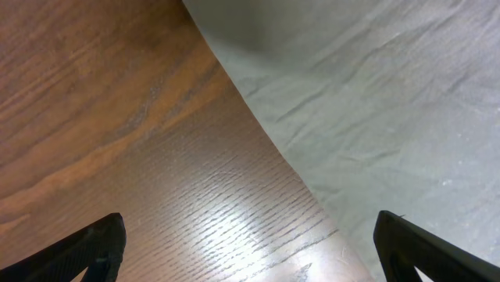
Is the grey cloth at <365, 75> to the gripper's left or to its right? right
How much further along its pointing direction must the tool tip go to reach the level of the grey cloth at <365, 75>, in mm? approx. 123 mm
